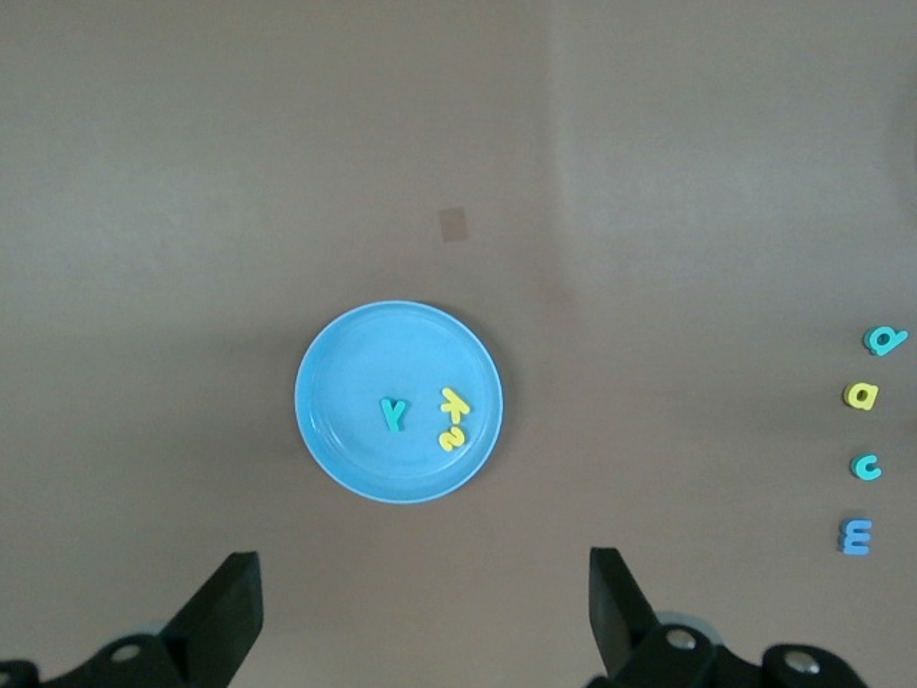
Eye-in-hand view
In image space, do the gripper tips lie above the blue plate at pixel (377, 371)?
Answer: no
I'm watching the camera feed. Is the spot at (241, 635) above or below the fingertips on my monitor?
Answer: below
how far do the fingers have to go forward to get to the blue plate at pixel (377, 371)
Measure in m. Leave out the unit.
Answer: 0.378
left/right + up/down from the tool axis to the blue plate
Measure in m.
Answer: left 0.073, up 0.008
